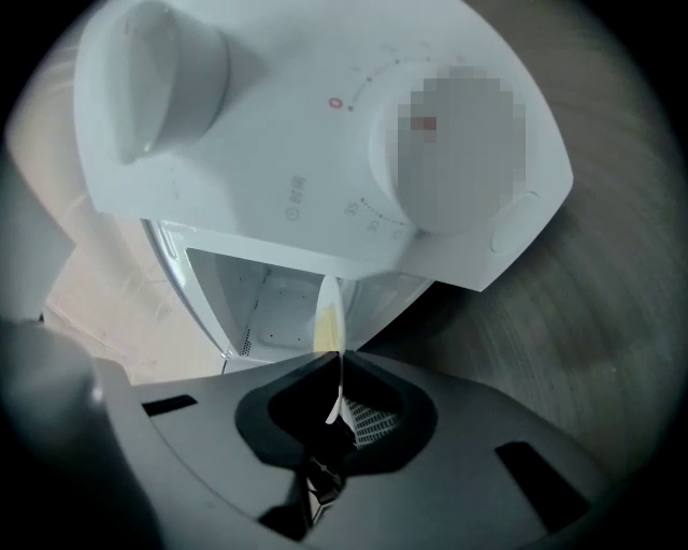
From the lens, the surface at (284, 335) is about 37 centimetres away.
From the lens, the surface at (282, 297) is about 44 centimetres away.
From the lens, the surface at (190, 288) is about 13 centimetres away.
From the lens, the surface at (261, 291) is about 42 centimetres away.
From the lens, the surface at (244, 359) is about 29 centimetres away.
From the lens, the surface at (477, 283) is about 9 centimetres away.
